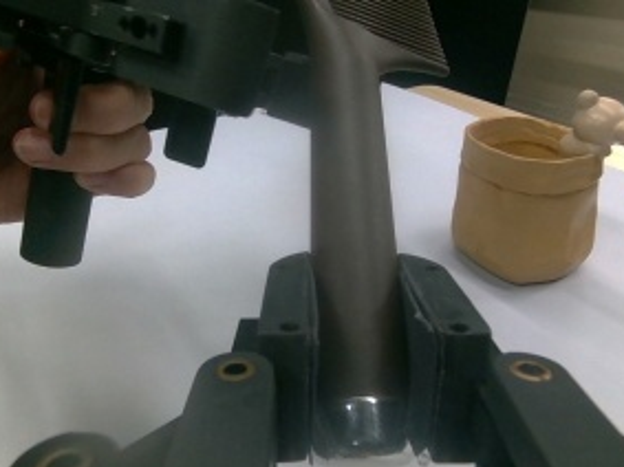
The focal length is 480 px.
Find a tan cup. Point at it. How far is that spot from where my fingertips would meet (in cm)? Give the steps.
Where the fingertips would meet: pixel (348, 292), depth ≈ 11.2 cm
Tan cup: pixel (523, 227), depth ≈ 26.6 cm
Ahead = object depth - fingertip depth = 26.6 - 11.2 = 15.4 cm
Right of the fingertips ≈ 11.0 cm
Down from the fingertips ≈ -2.7 cm
Distance = √(ahead² + right² + down²) = √(15.4² + 11.0² + (-2.7)²) = 19.1 cm
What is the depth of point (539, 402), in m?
0.061
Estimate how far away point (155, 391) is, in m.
0.238
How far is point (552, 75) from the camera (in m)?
1.518
